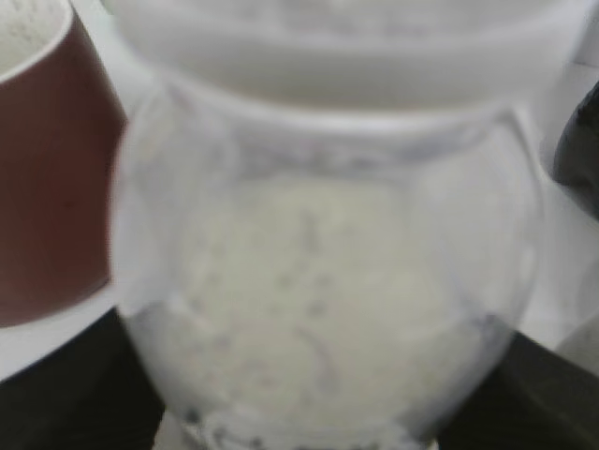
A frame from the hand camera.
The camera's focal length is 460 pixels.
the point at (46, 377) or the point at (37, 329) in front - the point at (46, 377)
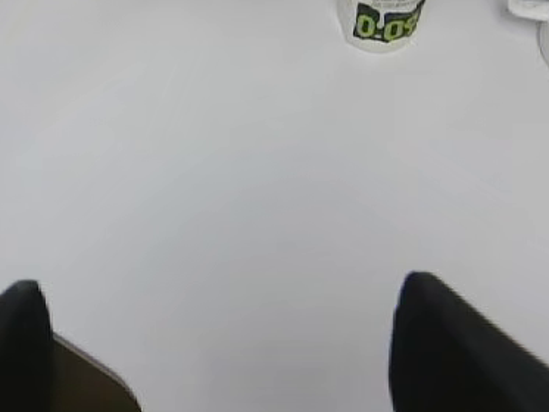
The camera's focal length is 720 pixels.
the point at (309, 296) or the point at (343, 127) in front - the point at (309, 296)
